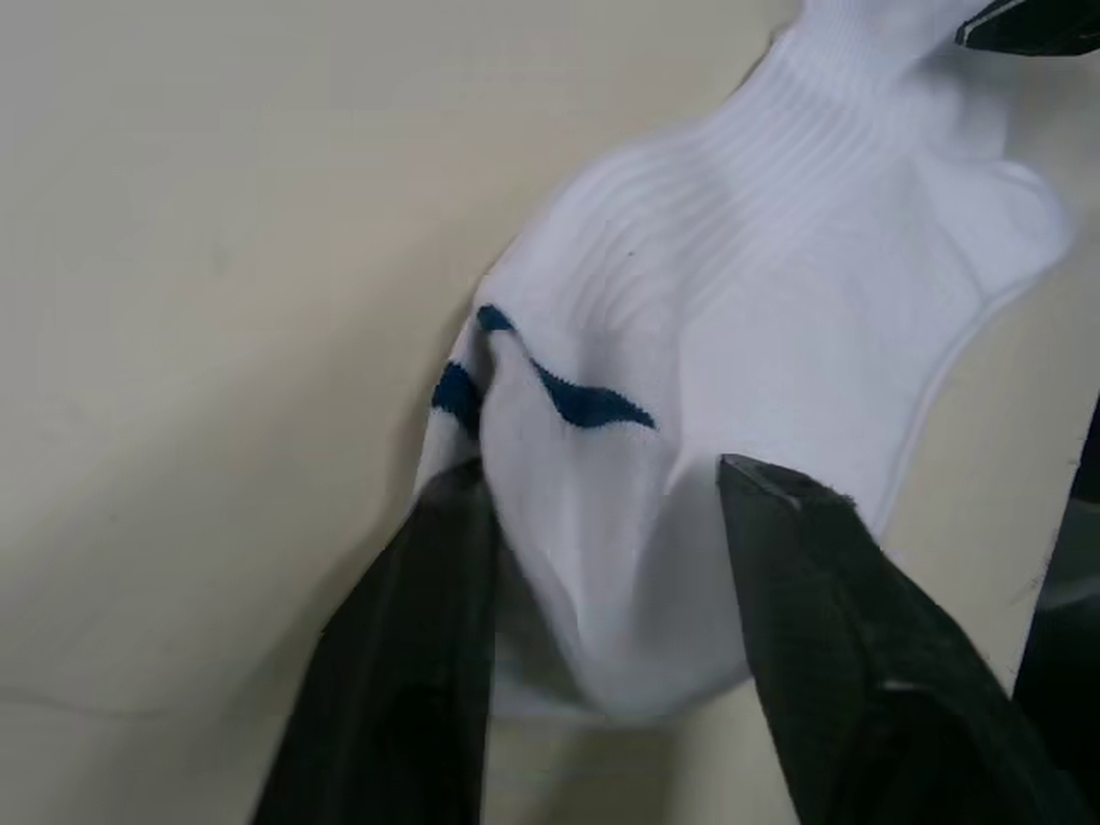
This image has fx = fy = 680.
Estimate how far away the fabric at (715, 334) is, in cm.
12.5
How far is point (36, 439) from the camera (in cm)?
9.2
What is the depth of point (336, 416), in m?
0.104
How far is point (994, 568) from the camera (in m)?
0.133
